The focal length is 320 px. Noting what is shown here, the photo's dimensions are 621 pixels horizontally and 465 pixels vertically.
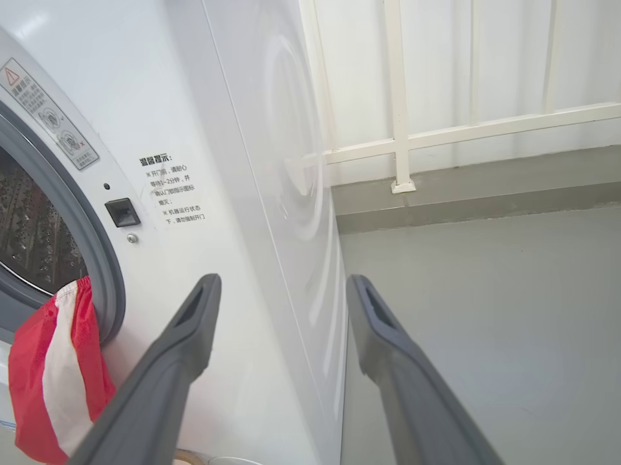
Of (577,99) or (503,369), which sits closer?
(503,369)

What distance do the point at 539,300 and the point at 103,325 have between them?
2.603 ft

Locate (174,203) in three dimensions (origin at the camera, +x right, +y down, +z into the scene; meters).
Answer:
(-0.087, -0.019, 0.198)

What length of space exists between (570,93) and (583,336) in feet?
2.210

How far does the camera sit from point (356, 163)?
3.529 feet

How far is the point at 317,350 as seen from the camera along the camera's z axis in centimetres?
39.7

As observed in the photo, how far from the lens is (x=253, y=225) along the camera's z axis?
0.752 ft

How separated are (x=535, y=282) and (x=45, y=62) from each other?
89.7 centimetres

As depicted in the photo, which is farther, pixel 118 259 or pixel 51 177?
pixel 118 259

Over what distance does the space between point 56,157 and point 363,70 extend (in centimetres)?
86.7

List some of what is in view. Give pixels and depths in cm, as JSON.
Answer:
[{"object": "white railing", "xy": [396, 97], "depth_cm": 92.0}]

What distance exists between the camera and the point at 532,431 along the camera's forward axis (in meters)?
0.479

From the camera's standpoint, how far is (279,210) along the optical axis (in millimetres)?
288

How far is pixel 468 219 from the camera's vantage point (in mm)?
997

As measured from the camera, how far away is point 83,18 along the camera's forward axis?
0.148m

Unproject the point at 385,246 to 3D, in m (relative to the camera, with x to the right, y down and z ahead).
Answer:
(0.221, 0.041, 0.967)

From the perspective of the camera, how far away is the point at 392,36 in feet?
2.748

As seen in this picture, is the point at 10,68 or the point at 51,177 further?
the point at 51,177
